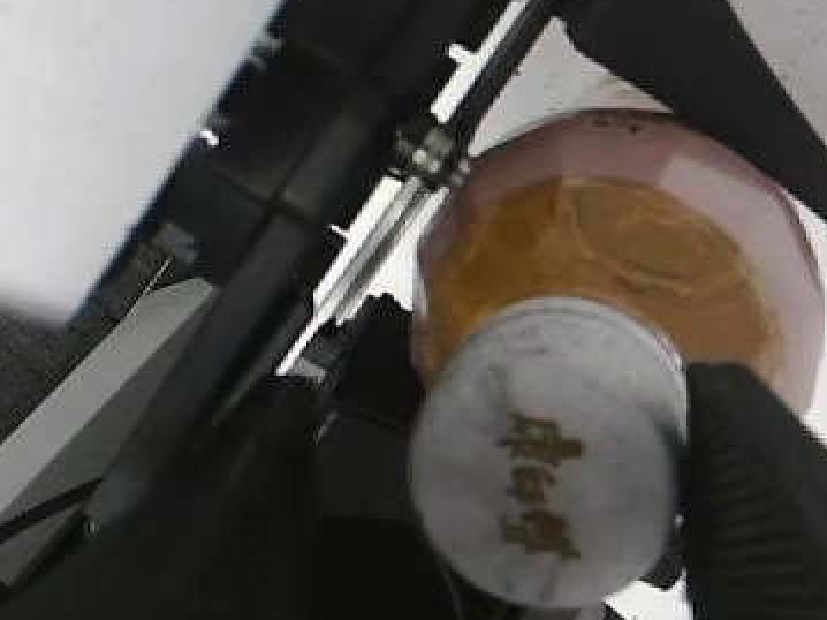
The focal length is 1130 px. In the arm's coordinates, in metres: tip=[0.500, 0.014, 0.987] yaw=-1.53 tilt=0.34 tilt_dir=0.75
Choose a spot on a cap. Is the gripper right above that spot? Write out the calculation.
Cap: pixel (547, 480)
Going straight down, the gripper lands at: (501, 454)
Offset right in the picture ~ 0.006 m
Offset up in the picture ~ -0.002 m
Picture right, in the arm's axes = (cos(yaw), sin(yaw)) = (cos(-1.53), sin(-1.53)) = (0.041, -0.999)
Picture up, in the arm's axes = (-sin(yaw), cos(yaw)) = (0.999, 0.041)
Move = offset right * picture right + offset up * picture up = 0.006 * (0.041, -0.999) + (-0.002) * (0.999, 0.041) = (-0.002, -0.006) m
Goal = tip + move = (0.500, 0.014) + (-0.002, -0.006) = (0.498, 0.008) m
Length of the move = sqrt((-0.002)**2 + (-0.006)**2) = 0.006 m
Lined up (within 0.02 m)? 0.006 < 0.02, so yes
